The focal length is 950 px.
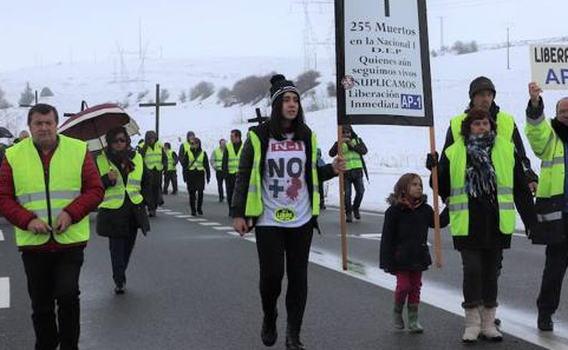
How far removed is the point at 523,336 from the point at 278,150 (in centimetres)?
223

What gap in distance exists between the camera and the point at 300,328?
21.9 ft

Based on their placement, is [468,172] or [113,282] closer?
[468,172]

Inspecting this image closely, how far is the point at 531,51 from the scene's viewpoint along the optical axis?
8097 millimetres

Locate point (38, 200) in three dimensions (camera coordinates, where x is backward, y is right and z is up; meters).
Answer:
(-5.77, -1.49, -0.16)

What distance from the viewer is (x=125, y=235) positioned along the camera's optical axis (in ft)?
31.1

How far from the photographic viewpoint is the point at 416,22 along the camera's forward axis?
407 inches

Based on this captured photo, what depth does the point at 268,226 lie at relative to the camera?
20.6 feet

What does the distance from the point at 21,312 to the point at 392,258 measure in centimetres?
349

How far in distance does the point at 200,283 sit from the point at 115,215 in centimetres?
116

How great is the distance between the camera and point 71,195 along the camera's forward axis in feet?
19.2

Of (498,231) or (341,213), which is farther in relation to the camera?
(341,213)

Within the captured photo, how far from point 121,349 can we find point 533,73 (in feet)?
13.3

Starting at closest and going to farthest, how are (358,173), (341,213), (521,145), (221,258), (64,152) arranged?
(64,152)
(521,145)
(341,213)
(221,258)
(358,173)

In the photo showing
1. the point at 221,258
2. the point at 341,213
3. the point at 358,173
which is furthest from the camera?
the point at 358,173

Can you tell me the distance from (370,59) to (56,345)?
210 inches

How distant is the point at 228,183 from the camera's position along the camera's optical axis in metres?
21.2

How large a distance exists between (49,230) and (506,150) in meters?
3.12

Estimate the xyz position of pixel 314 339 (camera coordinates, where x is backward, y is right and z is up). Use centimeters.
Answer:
(-684, 22, -119)

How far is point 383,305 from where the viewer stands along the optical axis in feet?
26.9

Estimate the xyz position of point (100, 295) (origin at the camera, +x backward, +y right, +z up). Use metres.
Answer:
(-9.31, -1.79, -1.18)

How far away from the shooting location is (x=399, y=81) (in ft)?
33.6

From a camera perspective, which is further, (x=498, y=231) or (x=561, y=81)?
(x=561, y=81)
